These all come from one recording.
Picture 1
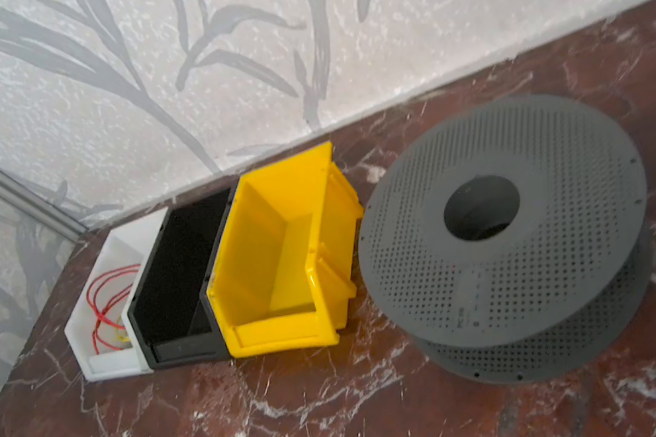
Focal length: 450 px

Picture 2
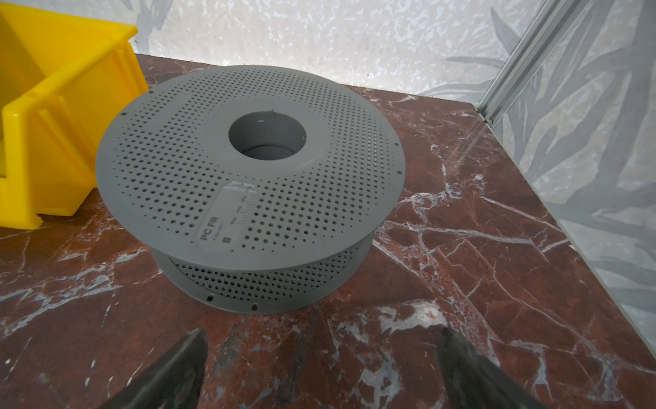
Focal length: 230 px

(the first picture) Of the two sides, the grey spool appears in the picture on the right.
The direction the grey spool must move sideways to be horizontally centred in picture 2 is right.
